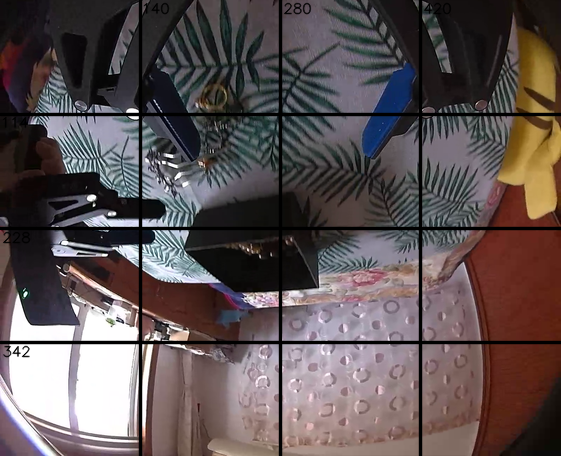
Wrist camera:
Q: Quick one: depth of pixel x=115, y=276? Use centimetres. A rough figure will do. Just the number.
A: 100
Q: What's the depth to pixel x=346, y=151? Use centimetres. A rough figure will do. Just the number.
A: 18
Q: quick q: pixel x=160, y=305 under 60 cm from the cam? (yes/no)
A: No.
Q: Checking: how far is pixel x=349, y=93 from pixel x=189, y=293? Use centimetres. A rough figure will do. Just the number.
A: 181
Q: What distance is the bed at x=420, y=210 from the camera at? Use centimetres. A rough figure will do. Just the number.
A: 23
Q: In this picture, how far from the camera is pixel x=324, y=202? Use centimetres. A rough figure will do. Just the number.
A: 23
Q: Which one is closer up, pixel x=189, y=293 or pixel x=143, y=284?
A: pixel x=143, y=284
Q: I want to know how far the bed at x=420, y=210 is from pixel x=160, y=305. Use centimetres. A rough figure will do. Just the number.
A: 162
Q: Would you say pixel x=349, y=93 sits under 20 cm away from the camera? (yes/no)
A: Yes.
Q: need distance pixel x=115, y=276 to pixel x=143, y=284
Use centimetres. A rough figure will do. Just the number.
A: 23
